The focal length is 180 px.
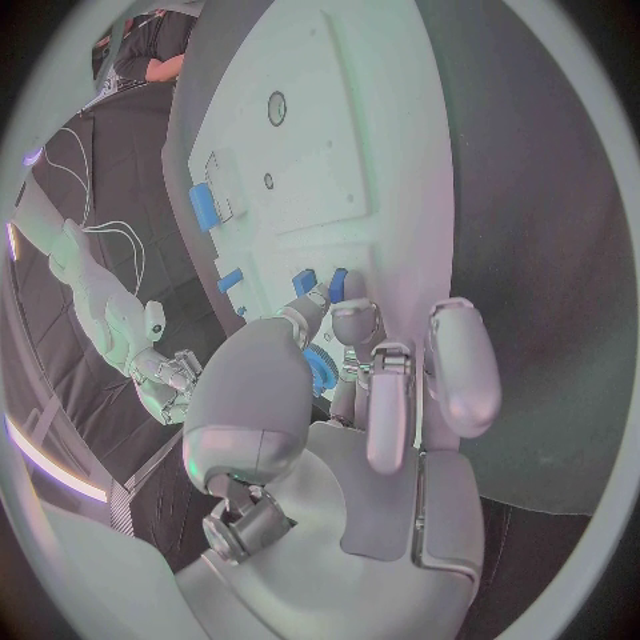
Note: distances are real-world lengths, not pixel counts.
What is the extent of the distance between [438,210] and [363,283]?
63 mm

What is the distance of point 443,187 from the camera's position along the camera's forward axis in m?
0.071

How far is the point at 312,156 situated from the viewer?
10.1cm

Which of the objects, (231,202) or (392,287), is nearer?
(392,287)

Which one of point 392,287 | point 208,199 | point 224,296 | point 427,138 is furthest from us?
point 224,296

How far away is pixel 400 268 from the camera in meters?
0.109

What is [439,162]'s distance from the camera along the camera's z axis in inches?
2.59

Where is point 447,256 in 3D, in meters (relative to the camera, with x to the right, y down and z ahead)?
(0.072, -0.031, 0.086)

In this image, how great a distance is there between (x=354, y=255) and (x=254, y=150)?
125 millimetres

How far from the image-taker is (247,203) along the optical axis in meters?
0.180

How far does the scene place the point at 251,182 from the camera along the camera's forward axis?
0.508ft

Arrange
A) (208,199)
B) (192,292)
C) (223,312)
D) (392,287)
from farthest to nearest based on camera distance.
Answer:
(192,292) → (223,312) → (208,199) → (392,287)

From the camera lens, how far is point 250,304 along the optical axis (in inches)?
11.23

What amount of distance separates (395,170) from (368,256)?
4.7 centimetres

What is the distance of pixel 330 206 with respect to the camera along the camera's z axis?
0.370 ft

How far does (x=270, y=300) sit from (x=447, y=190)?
0.229 meters

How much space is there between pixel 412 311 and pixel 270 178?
0.145 metres

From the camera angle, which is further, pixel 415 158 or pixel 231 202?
pixel 231 202

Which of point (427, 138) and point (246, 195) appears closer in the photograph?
point (427, 138)

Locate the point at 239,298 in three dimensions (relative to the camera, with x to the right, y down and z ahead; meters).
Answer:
(-0.151, -0.038, 0.306)

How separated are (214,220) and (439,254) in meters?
0.294

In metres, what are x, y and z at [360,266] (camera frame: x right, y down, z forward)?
(0.027, -0.033, 0.122)

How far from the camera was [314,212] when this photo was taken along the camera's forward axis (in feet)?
0.406
